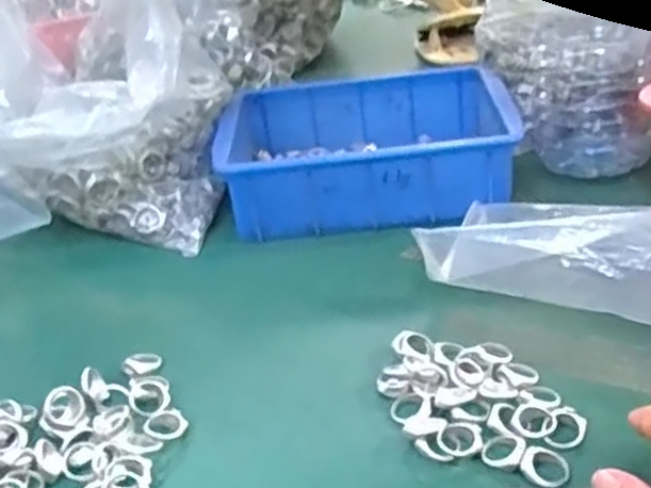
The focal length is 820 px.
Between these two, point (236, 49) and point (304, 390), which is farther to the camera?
point (236, 49)

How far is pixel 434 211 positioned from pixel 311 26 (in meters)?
0.444

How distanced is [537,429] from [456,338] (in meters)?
0.098

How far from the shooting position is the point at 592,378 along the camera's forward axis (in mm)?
481

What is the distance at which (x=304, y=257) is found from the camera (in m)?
0.645

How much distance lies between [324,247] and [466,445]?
251mm

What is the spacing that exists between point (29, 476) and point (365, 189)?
31.8cm

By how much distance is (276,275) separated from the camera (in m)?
0.629

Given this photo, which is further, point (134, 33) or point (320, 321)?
point (134, 33)

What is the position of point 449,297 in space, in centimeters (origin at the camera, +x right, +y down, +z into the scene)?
(8.6, 3.7, 56.3)

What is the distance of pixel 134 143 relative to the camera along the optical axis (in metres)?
0.654

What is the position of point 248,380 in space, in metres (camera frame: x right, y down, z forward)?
(-0.048, 0.086, 0.517)

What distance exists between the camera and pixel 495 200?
25.30 inches

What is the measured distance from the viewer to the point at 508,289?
1.822 ft

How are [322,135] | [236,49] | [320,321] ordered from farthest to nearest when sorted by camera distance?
[236,49]
[322,135]
[320,321]

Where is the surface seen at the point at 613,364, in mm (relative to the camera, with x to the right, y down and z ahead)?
(174, 73, 488)

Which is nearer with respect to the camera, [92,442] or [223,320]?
[92,442]

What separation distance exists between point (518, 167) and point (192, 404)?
38.3cm

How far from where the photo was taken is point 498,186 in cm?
64.2

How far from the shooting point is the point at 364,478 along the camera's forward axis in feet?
1.417

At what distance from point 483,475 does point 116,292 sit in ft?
1.092

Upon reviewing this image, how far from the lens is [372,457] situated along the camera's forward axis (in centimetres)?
44.4

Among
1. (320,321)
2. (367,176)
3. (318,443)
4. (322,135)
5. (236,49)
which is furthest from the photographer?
(236,49)
